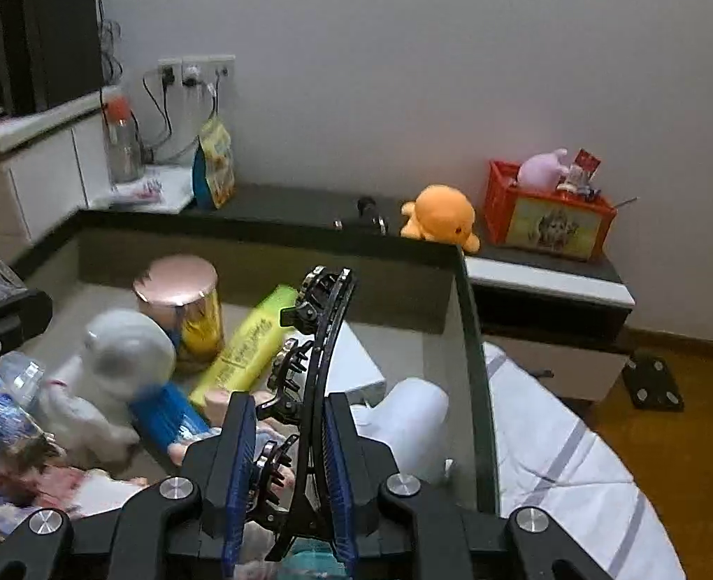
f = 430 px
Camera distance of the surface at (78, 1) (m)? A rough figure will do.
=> 0.79
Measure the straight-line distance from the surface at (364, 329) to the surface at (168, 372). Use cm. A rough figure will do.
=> 13
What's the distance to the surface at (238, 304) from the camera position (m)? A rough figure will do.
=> 0.28
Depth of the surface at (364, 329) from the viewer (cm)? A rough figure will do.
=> 27
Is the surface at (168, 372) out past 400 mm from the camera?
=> no
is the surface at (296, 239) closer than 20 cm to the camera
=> no
